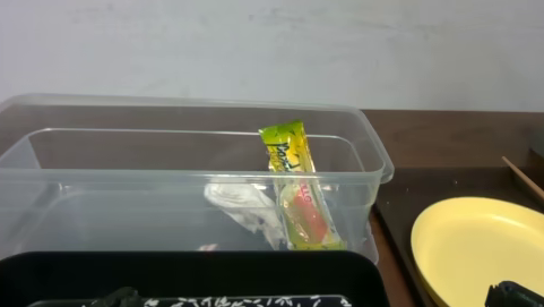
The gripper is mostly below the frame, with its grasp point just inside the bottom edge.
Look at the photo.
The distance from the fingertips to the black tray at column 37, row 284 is 26 centimeters.
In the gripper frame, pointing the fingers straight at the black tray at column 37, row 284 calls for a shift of 20 centimeters to the left and 11 centimeters down.
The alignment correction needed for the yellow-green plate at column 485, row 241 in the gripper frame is 17 centimeters to the right and 15 centimeters down.
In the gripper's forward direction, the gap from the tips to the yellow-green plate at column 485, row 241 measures 23 centimeters.
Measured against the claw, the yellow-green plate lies right.
